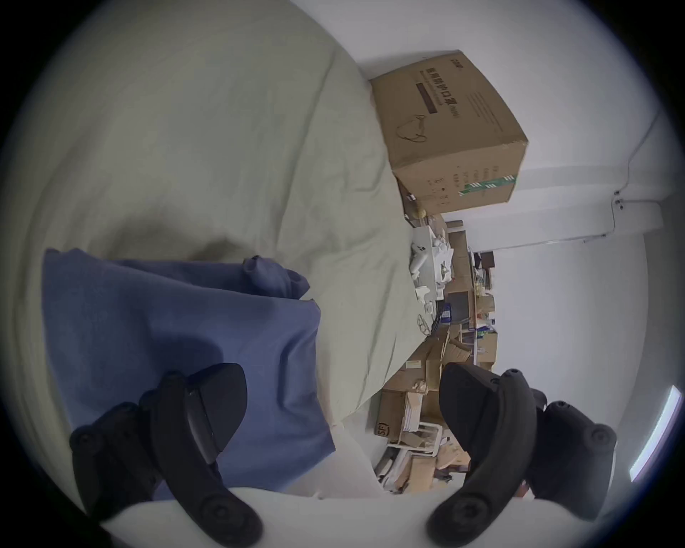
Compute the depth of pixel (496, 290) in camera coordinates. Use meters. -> About 2.392 meters from the camera.
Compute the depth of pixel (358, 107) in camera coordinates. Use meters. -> 0.452 meters from the camera.
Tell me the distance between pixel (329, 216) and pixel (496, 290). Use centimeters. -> About 309.9 centimeters apart.
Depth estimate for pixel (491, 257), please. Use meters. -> Somewhere near 2.378 meters.
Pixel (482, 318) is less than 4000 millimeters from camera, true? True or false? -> true
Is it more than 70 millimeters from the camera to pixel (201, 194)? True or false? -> true
